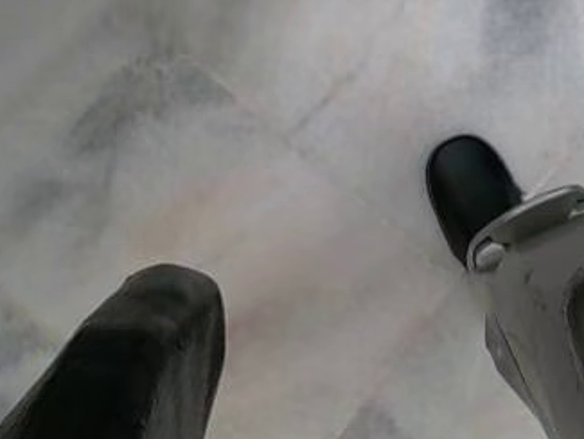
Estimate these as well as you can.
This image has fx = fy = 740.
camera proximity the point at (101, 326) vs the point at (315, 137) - the point at (101, 326)
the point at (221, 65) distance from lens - 26 inches
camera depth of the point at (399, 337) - 26 inches
